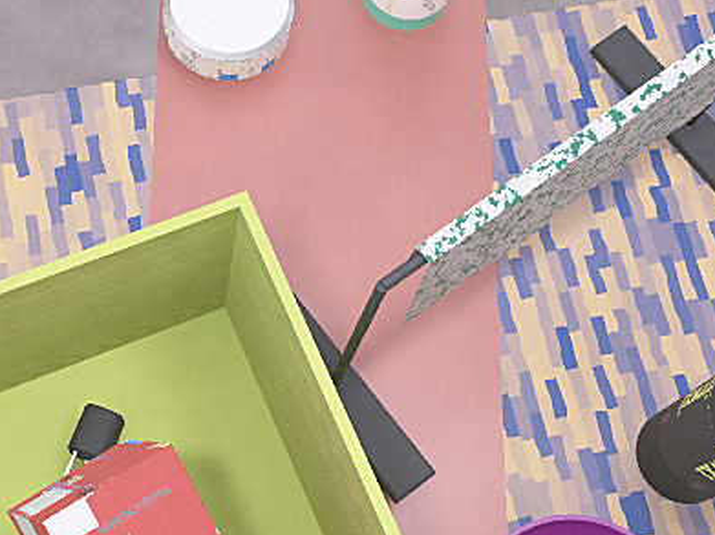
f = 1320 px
**What's the distance to the charger at (94, 433) from the camera position?
A. 75.3 cm B. 48.8 cm**
A

**The surface at (145, 254) and the surface at (121, 203): which one is nearer to the camera?
A. the surface at (121, 203) B. the surface at (145, 254)**
B

**So how far is the can at (227, 13) from the charger at (94, 433)?
A. 28.6 cm B. 20.0 cm**
A

**How far is the surface at (121, 203) located from the surface at (145, 254)?
A. 30.1 cm B. 17.6 cm C. 51.6 cm D. 10.2 cm**
B

**How far from the camera would you say the surface at (341, 371) is?
A. 325.4 cm B. 668.9 cm C. 77.0 cm D. 158.2 cm**
C

**I'm checking: the can at (227, 13) further than 41 cm from the camera?
A. Yes B. No**
A

**How far off is the surface at (267, 406) from whoever took this picture?
A. 43.0 cm B. 148.5 cm C. 23.1 cm D. 79.9 cm**
D

**Estimate depth: the surface at (53, 479).
A. 295.1 cm B. 39.2 cm C. 150.5 cm D. 76.8 cm**
D

